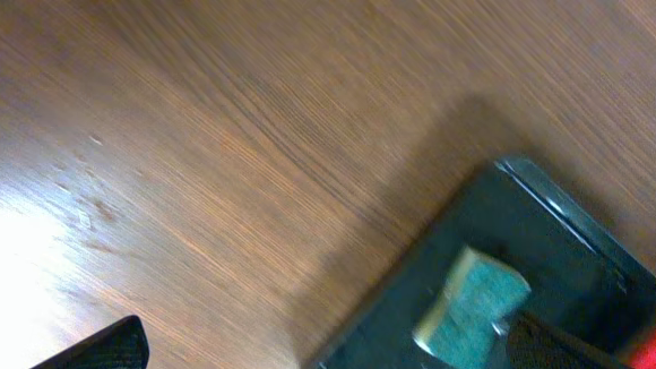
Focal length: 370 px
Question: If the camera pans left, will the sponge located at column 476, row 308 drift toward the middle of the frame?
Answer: no

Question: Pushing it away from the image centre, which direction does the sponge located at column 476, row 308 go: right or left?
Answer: right

